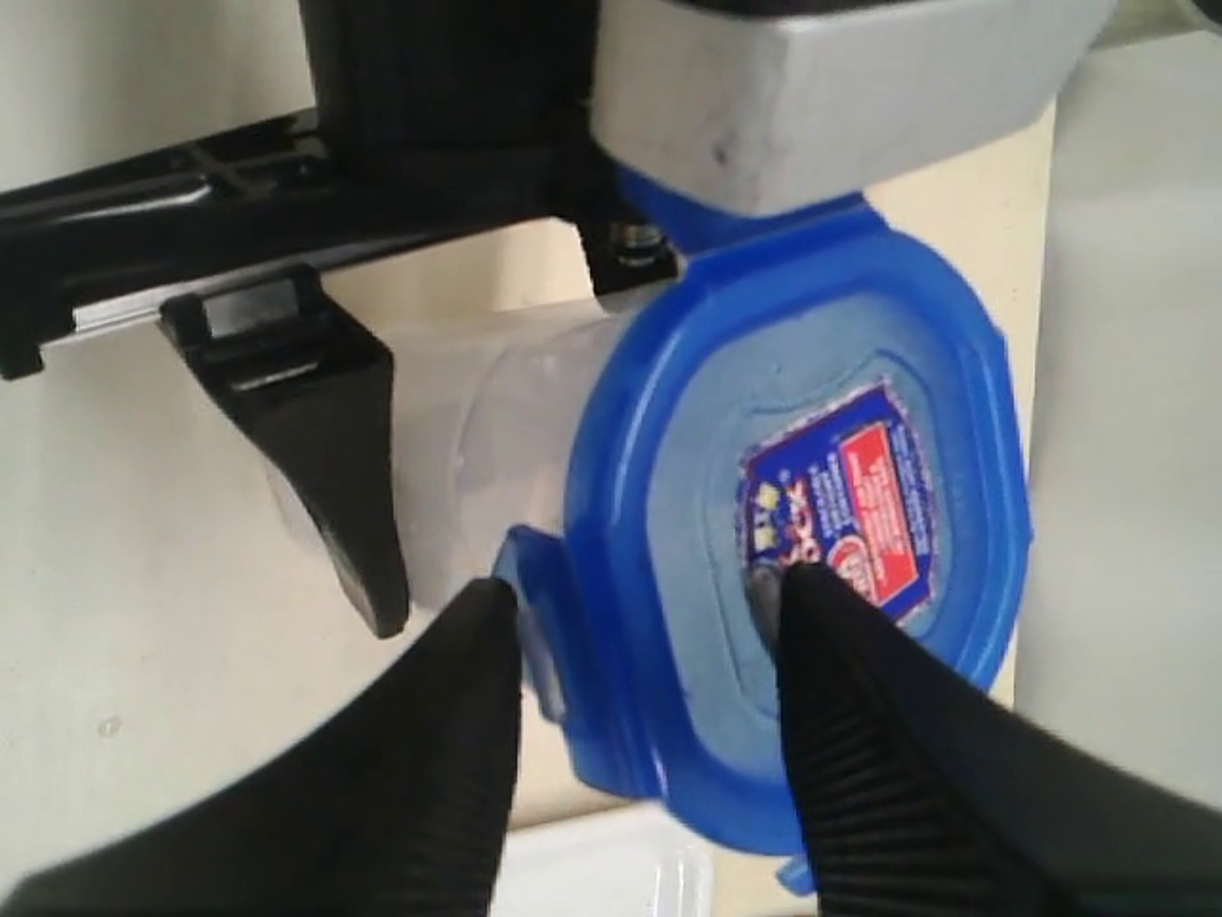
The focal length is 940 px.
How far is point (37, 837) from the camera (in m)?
0.213
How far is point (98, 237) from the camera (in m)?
0.113
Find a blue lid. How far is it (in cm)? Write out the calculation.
Pixel: (808, 402)
Endpoints: (669, 807), (904, 235)
Size in pixels = √((904 − 669)² + (807 − 235)²) = 618 px
True size ≈ 8.0 cm
Distance from the camera = focal length × true size / size in pixels = 940 × 8.0 / 618 = 12.2 cm
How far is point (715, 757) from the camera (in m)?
0.115
